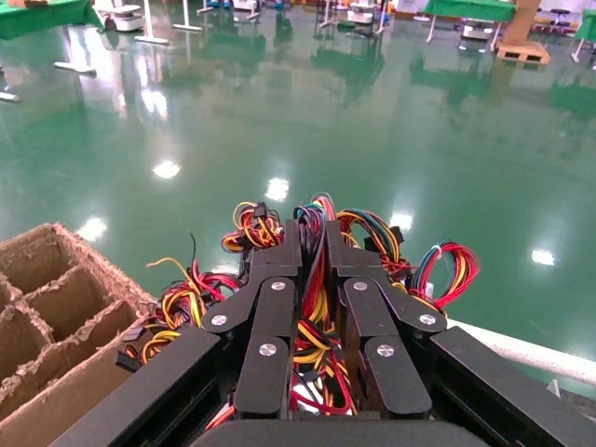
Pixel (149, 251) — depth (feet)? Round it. 7 ft.
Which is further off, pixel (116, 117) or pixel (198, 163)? Pixel (116, 117).
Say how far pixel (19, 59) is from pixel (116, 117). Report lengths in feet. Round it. 7 ft.
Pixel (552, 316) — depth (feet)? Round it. 7 ft.
